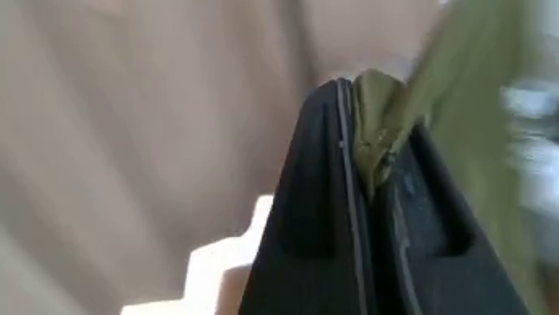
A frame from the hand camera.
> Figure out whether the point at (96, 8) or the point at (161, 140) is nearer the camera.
The point at (96, 8).
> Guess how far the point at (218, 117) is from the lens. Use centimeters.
104.9 cm.
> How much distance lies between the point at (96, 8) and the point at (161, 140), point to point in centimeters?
28.0 cm.
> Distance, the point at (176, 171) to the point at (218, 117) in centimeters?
13.3 cm.
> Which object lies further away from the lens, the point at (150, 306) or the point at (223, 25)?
The point at (150, 306).
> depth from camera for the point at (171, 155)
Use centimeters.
102.3 cm.
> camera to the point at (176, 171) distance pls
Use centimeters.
105.3 cm.
